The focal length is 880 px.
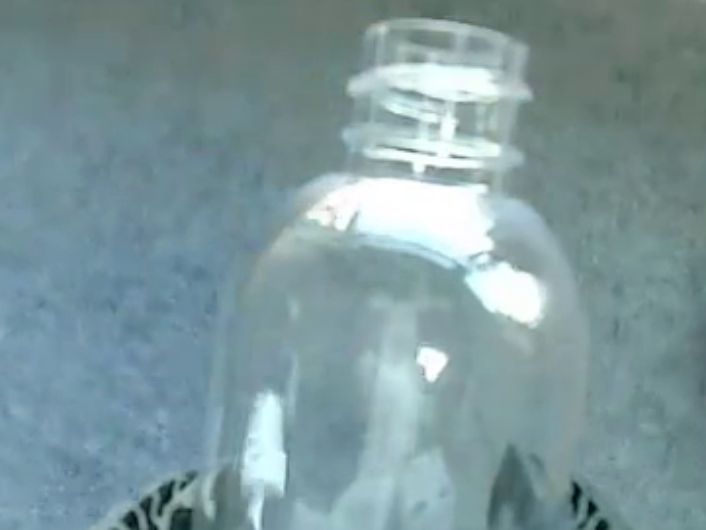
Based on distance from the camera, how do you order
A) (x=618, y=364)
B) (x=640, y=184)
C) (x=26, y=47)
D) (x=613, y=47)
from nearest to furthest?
(x=618, y=364) < (x=640, y=184) < (x=613, y=47) < (x=26, y=47)

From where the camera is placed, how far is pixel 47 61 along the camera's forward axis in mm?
509

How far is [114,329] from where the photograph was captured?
0.416 metres

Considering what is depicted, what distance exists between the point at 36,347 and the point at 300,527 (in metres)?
0.321

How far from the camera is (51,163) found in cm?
47.1

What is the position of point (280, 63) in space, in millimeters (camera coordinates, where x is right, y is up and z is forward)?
(-40, 110, 489)

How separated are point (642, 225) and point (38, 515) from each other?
0.300 metres

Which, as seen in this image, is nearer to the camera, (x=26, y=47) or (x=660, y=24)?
(x=660, y=24)

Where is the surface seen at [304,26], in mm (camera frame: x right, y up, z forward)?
(-27, 133, 501)

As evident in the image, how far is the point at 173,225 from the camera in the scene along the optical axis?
17.41 inches

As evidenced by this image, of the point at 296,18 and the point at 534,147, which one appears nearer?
the point at 534,147

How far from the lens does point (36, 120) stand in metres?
0.488

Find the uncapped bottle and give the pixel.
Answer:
[384,351]

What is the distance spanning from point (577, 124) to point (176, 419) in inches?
9.56

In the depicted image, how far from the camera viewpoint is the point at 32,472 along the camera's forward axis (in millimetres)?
384

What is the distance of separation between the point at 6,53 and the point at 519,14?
291mm

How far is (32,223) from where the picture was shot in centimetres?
45.2

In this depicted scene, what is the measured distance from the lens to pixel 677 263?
1.314 ft
